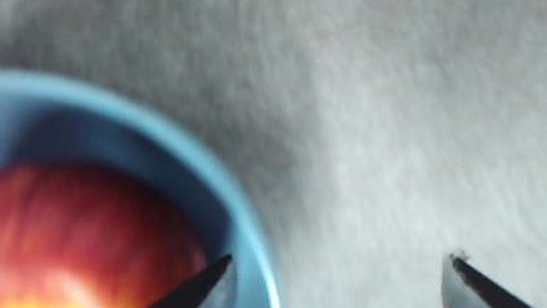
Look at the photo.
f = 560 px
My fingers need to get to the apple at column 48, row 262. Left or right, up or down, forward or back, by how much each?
0.064m left, then 0.007m up, then 0.008m back
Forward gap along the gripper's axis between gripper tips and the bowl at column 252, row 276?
0.019m
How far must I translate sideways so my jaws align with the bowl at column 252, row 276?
0.025m left
